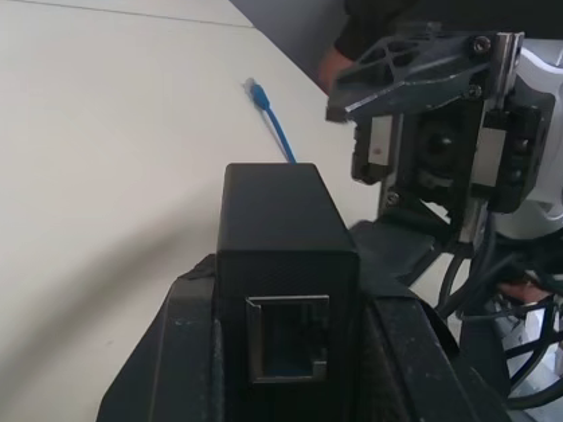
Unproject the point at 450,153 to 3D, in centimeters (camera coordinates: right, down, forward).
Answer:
(5.7, -1.9, 18.7)

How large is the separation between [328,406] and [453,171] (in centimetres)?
13.0

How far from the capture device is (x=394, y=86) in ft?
0.517

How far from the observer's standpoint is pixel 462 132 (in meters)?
0.184

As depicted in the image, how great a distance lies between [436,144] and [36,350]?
0.155 meters

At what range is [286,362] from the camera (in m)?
0.074

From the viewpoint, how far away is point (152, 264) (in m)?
0.252

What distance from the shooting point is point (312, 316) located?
73mm

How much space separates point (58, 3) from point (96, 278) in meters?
0.257

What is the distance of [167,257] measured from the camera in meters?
0.263

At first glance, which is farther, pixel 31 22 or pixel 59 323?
pixel 31 22

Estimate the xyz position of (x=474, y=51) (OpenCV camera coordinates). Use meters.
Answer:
(0.061, -0.051, 0.177)

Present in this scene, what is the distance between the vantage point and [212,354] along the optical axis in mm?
66

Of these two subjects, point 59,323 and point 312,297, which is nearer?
point 312,297

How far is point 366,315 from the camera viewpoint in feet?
0.247

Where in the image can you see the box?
(288, 312)

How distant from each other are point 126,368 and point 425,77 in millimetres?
131

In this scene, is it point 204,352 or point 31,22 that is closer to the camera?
point 204,352
